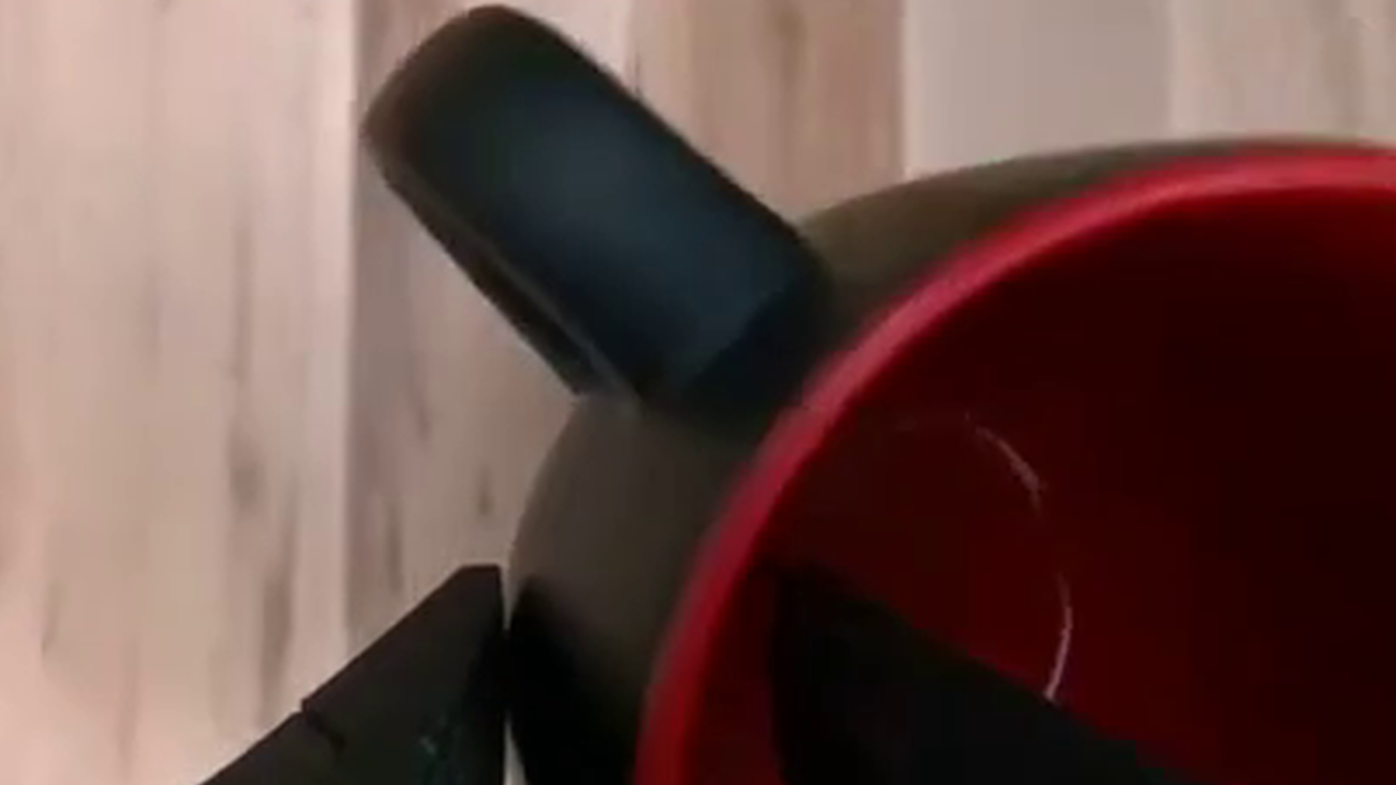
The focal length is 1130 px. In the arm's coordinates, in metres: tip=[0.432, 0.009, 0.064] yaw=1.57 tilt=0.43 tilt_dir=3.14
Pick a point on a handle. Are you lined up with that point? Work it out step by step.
Handle: pixel (644, 269)
Spot straight below the gripper: (645, 618)
Offset right in the image ~ -0.002 m
Offset up in the image ~ 0.029 m
Image right, in the arm's axes = (cos(yaw), sin(yaw)) = (cos(1.57), sin(1.57)) = (0.001, 1.000)
Image up, in the arm's axes = (-sin(yaw), cos(yaw)) = (-1.000, 0.001)
Move = offset right * image right + offset up * image up = -0.002 * (0.001, 1.000) + 0.029 * (-1.000, 0.001) = (-0.029, -0.002) m
New position = tip + move = (0.432, 0.009) + (-0.029, -0.002) = (0.403, 0.007) m
Length of the move = sqrt((-0.029)**2 + (-0.002)**2) = 0.029 m
Lined up (within 0.02 m)? 0.029 >= 0.02, so no
